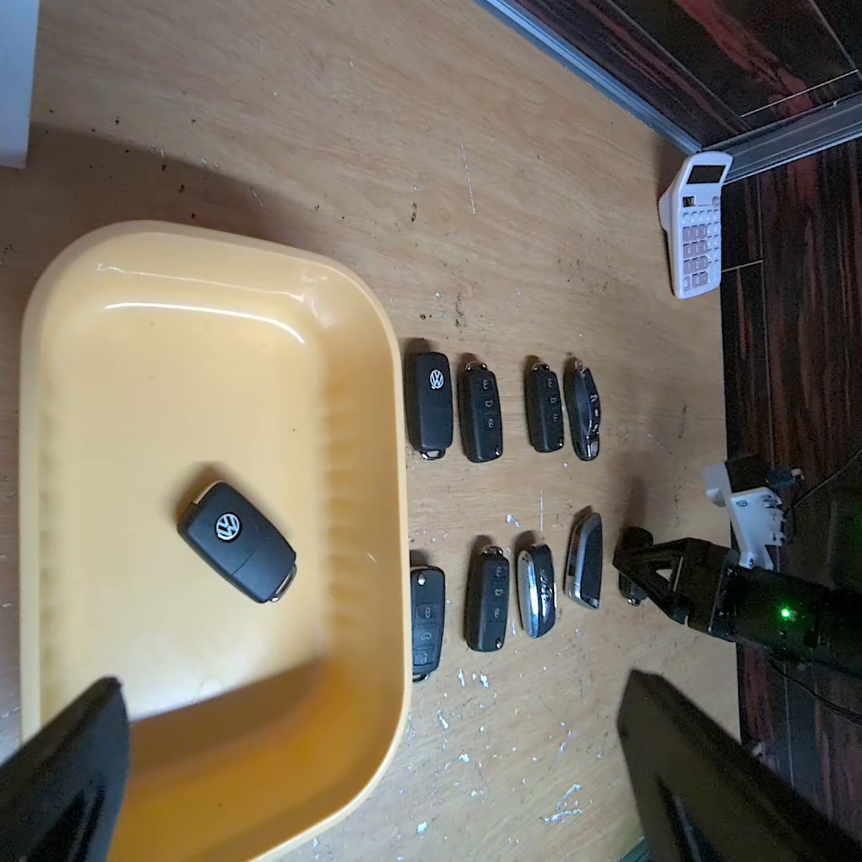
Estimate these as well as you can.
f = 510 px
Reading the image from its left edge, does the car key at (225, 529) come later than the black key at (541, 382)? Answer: no
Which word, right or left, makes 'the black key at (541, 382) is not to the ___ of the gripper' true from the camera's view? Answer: left
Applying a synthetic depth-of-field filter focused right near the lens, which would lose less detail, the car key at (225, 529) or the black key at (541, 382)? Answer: the car key
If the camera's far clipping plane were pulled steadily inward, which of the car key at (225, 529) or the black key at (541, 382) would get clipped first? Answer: the black key
